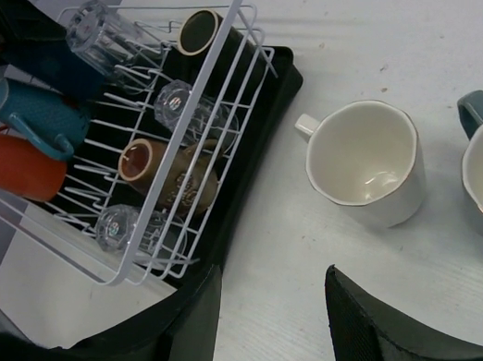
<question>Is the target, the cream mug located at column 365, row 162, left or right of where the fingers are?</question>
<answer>Right</answer>
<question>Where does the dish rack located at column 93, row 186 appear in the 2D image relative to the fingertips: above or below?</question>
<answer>Above</answer>
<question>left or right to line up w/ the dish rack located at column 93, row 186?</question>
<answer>Left</answer>
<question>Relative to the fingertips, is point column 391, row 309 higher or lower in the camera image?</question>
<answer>Lower</answer>
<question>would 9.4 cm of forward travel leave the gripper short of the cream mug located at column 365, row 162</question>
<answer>Yes</answer>
